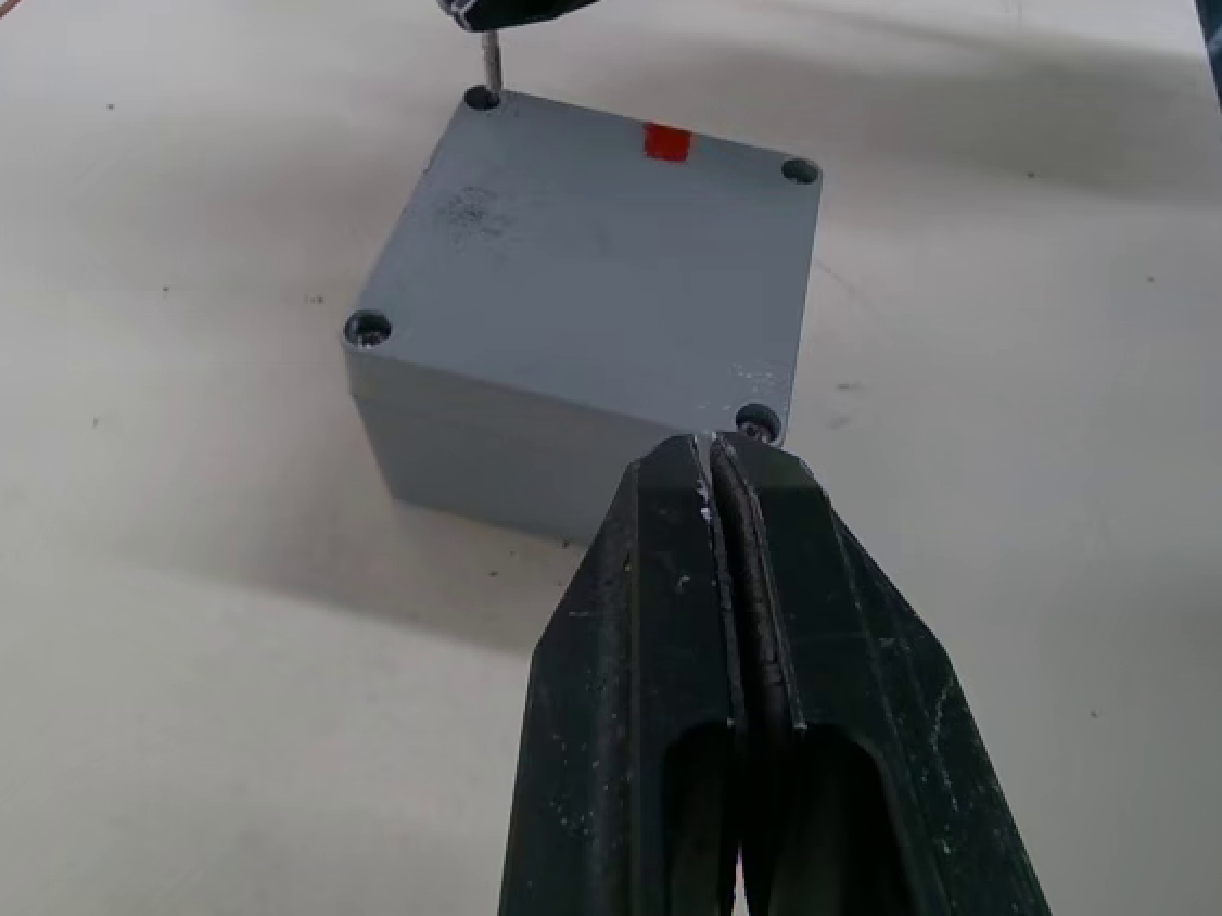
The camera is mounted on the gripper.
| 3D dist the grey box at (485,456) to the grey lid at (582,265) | 3.8 cm |
